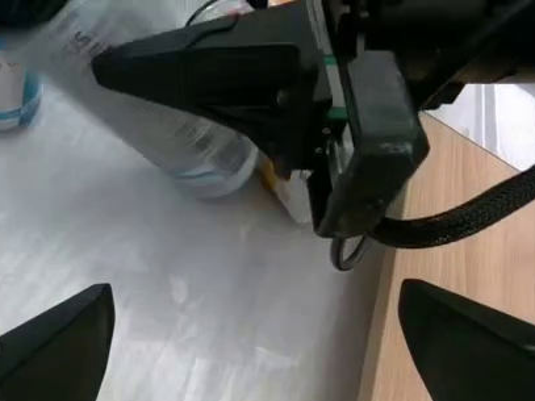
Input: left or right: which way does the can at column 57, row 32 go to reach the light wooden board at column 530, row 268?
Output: right
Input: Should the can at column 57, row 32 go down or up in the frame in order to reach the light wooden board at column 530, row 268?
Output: down
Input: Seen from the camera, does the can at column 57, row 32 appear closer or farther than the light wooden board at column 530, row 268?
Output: closer
